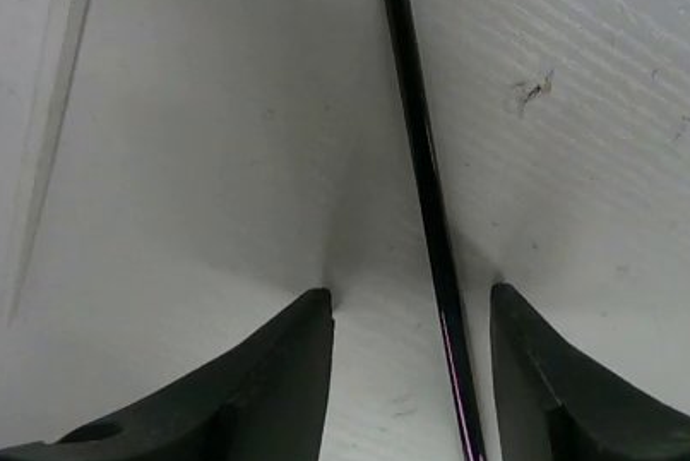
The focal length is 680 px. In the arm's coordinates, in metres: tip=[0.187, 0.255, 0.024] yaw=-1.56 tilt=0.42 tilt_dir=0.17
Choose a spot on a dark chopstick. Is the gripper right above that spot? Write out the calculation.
Dark chopstick: at (420, 139)
Spot straight below the gripper: (411, 295)
Gap right in the image ≈ 0.003 m
Gap up in the image ≈ 0.038 m
Image right, in the arm's axes = (cos(yaw), sin(yaw)) = (cos(-1.56), sin(-1.56)) = (0.011, -1.000)
Image up, in the arm's axes = (-sin(yaw), cos(yaw)) = (1.000, 0.011)
Move = gap right × image right + gap up × image up = 0.003 × (0.011, -1.000) + 0.038 × (1.000, 0.011) = (0.038, -0.003) m
Target = tip + move = (0.187, 0.255) + (0.038, -0.003) = (0.225, 0.252) m
Length of the move = √(0.038² + (-0.003)²) = 0.038 m
Lined up (within 0.02 m)? 0.038 ≥ 0.02, so no
